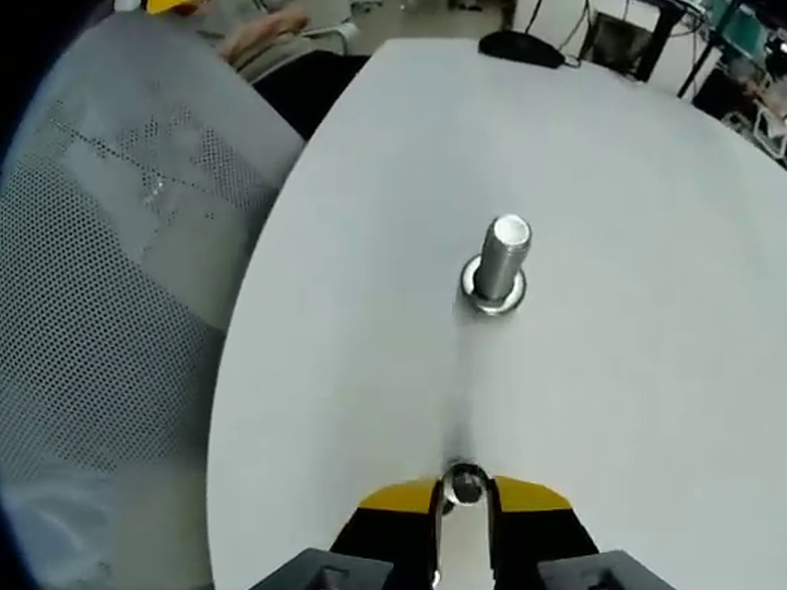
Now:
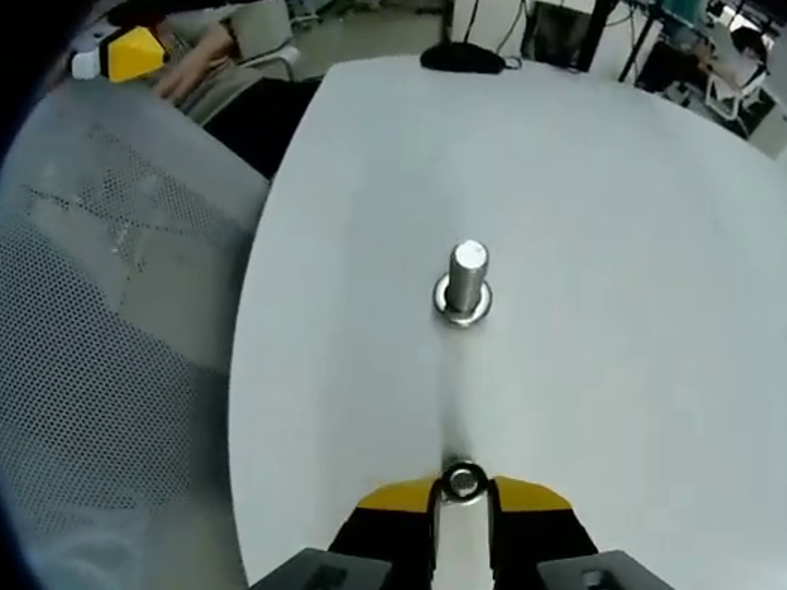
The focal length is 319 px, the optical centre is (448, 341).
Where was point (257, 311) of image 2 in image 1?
[271, 269]
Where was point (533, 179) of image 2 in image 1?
[582, 176]
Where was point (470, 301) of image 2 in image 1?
[502, 287]
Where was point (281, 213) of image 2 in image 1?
[313, 173]
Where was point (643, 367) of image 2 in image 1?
[672, 391]
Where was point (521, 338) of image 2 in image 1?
[550, 339]
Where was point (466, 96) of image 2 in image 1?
[521, 86]
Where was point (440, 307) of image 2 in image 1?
[467, 291]
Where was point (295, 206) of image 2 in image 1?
[328, 168]
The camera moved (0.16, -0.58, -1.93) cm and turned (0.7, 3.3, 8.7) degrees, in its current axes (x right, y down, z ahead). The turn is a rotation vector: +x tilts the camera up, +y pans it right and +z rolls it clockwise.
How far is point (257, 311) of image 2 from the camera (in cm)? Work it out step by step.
Match in image 1: (271, 269)
Lens distortion: too large to triangulate
Estimated depth ≈ 20.9 cm
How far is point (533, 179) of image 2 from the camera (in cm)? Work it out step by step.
Match in image 1: (582, 176)
Lens distortion: too large to triangulate
Estimated depth ≈ 25.5 cm
